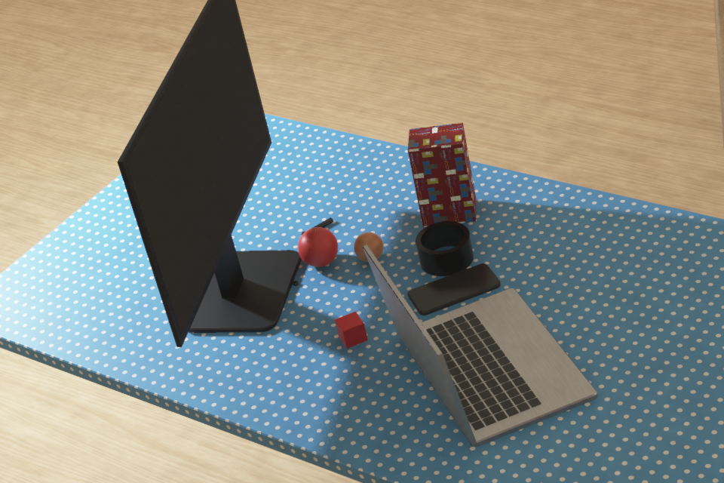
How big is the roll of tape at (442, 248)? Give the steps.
Real size ≈ 9.3 cm
Opposite edges: (418, 254), (471, 243)
Apparent size = sqrt((471 - 418)^2 + (254 - 243)^2) = 54 px
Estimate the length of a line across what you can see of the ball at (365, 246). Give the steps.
Real size ≈ 5.0 cm
Opposite edges: (355, 250), (382, 242)
Apparent size = sqrt((382 - 355)^2 + (250 - 242)^2) = 28 px
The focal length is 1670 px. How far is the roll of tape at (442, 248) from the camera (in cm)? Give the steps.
Distance from the camera = focal length * real size / apparent size = 1670 * 9.3 / 54 = 287.6 cm
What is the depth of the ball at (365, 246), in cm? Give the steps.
Distance from the camera = focal length * real size / apparent size = 1670 * 5.0 / 28 = 298.2 cm
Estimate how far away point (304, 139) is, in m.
3.300
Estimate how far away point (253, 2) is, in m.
5.283
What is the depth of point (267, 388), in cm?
270.8
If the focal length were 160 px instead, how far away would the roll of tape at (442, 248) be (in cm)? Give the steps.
Distance from the camera = focal length * real size / apparent size = 160 * 9.3 / 54 = 27.6 cm
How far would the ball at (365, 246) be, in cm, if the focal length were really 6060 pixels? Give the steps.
Distance from the camera = focal length * real size / apparent size = 6060 * 5.0 / 28 = 1082.1 cm
